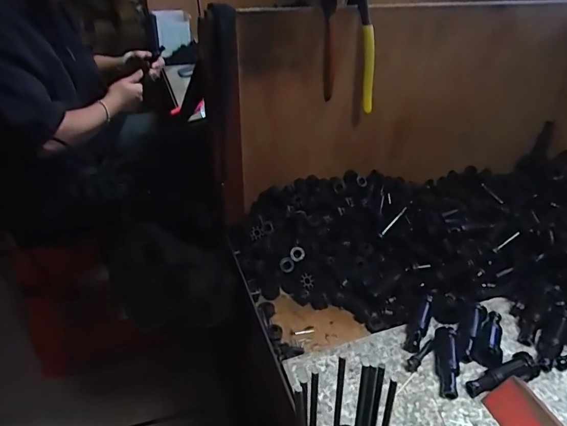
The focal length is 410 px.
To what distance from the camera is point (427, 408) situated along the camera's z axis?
1.164 ft

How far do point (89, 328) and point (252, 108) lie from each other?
3.549 feet

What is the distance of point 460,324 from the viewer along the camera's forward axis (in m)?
0.426

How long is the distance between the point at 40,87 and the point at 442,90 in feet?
2.584

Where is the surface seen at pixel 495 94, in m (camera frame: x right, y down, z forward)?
(0.352, -0.196, 0.675)

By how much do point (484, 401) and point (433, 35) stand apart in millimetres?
465

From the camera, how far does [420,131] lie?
25.40 inches

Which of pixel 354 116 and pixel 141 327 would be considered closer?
pixel 354 116

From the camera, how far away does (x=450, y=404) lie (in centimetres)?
35.7

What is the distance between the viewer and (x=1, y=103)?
814mm

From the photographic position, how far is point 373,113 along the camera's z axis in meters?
0.584

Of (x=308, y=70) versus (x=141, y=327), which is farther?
(x=141, y=327)

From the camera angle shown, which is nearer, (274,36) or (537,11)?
(274,36)

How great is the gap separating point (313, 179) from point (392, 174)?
148 millimetres

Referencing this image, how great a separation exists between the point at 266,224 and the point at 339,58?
0.234 m

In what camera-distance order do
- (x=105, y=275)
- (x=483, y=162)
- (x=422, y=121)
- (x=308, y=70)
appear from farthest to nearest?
(x=105, y=275)
(x=483, y=162)
(x=422, y=121)
(x=308, y=70)

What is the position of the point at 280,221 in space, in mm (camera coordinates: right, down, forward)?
(-4, 12, 560)

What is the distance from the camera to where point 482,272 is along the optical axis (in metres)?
0.476

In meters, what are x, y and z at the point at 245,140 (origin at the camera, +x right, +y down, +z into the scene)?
(-0.052, -0.099, 0.555)

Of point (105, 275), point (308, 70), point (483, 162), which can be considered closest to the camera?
point (308, 70)

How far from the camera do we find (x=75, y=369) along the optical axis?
1.303 meters

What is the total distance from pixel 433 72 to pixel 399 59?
79mm

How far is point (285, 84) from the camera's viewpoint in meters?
0.504
